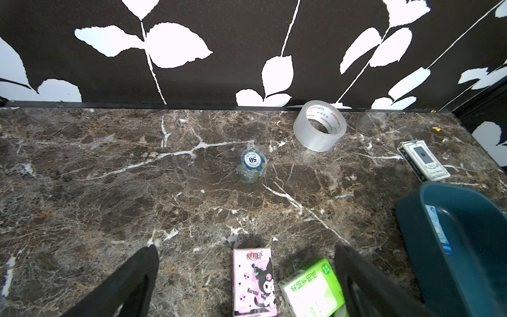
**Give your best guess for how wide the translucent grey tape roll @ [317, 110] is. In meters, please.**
0.094 meters.

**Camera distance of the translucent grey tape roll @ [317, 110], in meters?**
0.402 meters.

